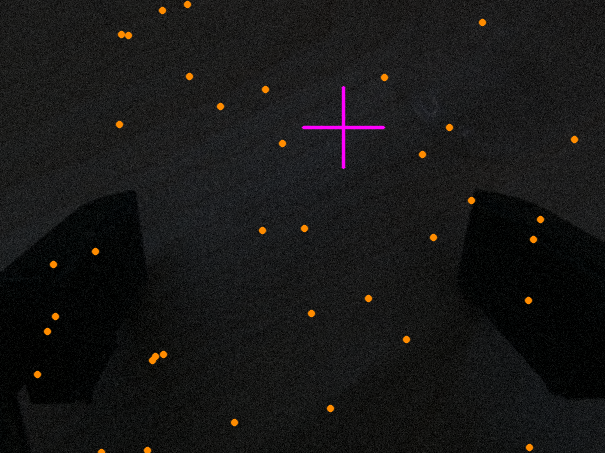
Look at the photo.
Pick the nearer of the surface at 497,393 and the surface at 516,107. the surface at 497,393
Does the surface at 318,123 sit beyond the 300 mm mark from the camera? nope
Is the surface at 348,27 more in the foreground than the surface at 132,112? nope
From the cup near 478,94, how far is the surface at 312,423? roughly 107 mm
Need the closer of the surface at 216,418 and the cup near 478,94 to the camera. the surface at 216,418
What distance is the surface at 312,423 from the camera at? roughly 88 mm
